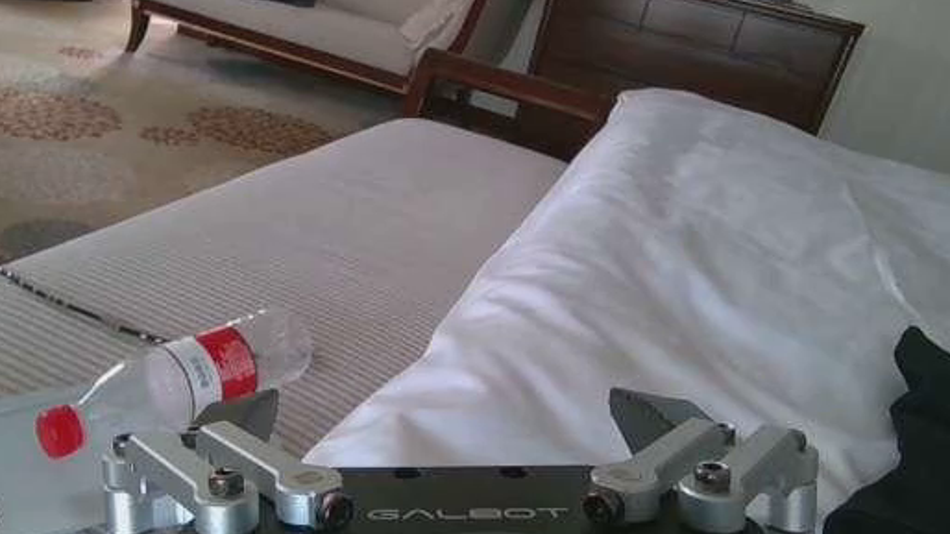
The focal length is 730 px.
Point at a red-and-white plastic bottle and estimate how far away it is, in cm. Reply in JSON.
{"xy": [154, 392], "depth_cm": 52.1}
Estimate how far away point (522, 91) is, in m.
1.638
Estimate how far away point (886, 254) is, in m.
0.745
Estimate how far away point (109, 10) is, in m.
4.248
